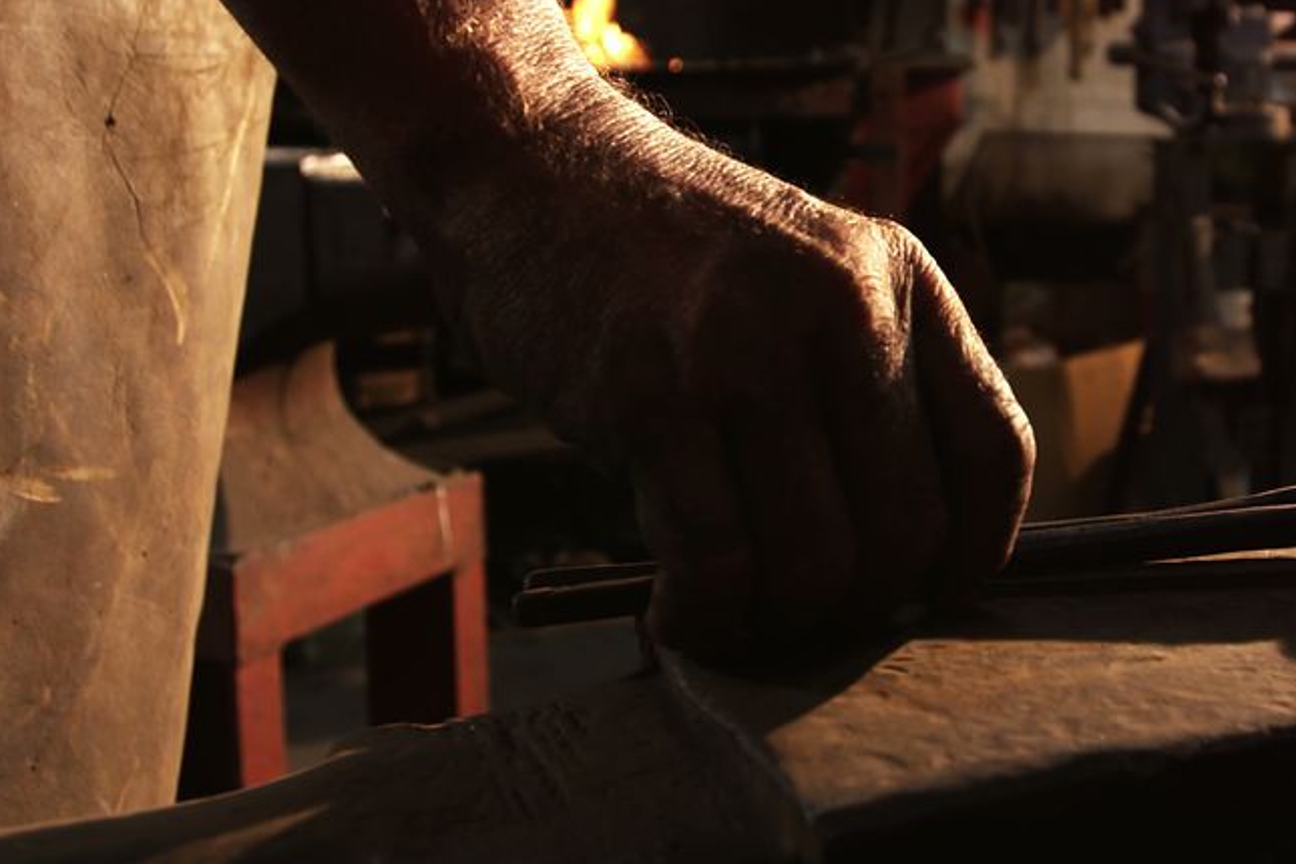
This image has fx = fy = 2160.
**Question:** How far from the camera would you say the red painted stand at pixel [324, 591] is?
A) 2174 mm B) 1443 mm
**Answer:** B

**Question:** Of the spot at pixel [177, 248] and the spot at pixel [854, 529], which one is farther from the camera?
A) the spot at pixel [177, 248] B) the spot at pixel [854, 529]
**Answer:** A

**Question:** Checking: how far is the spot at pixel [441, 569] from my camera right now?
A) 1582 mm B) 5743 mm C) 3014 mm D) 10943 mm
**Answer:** A

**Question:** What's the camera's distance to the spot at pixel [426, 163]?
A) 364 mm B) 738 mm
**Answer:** B

